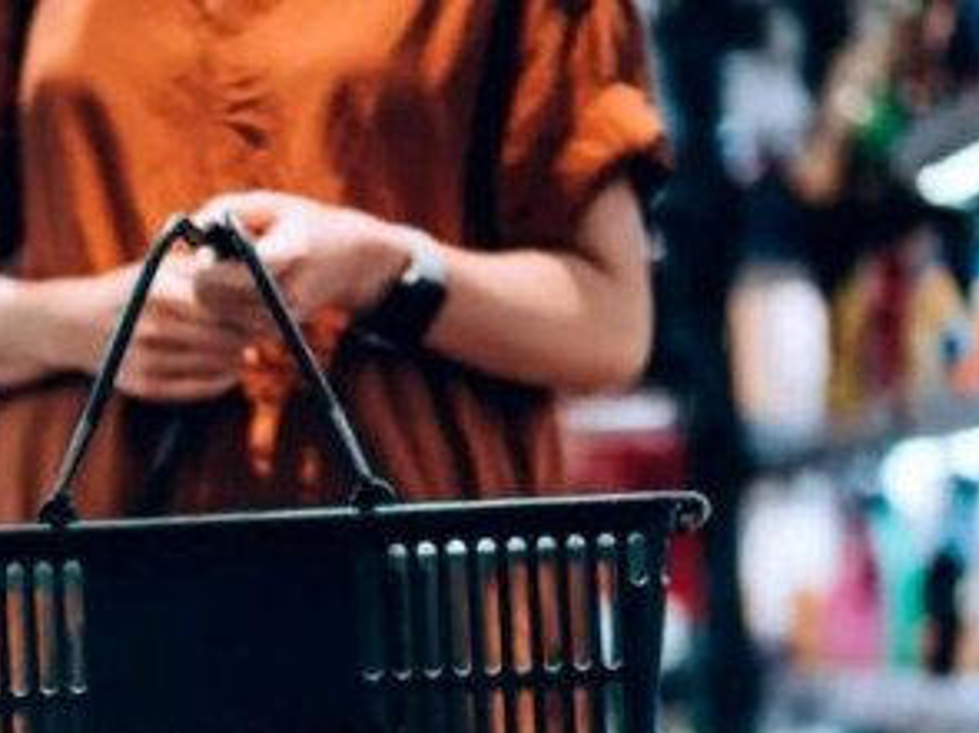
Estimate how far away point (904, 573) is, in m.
3.926
